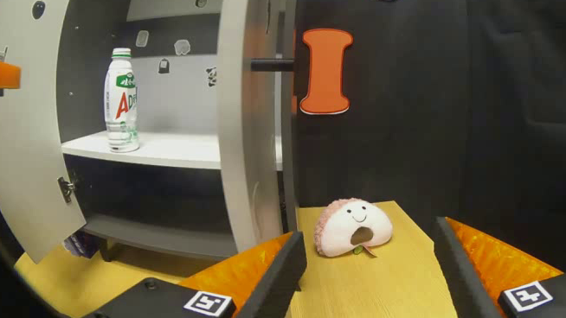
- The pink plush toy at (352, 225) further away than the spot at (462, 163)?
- no
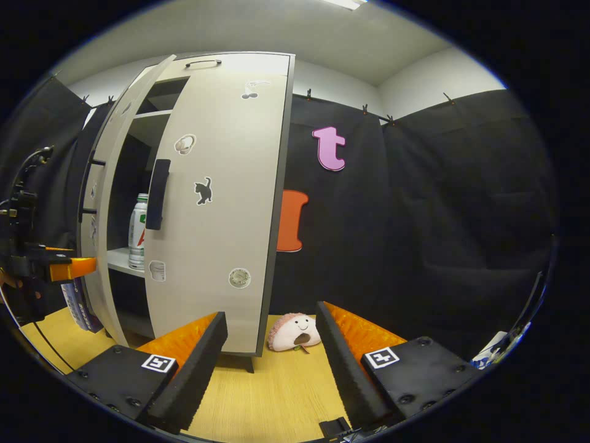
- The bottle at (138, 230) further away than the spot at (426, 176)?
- no
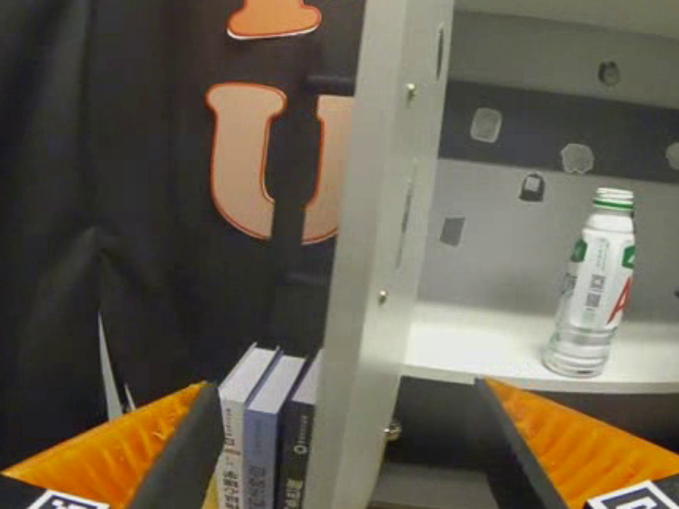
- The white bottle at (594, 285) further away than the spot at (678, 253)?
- no
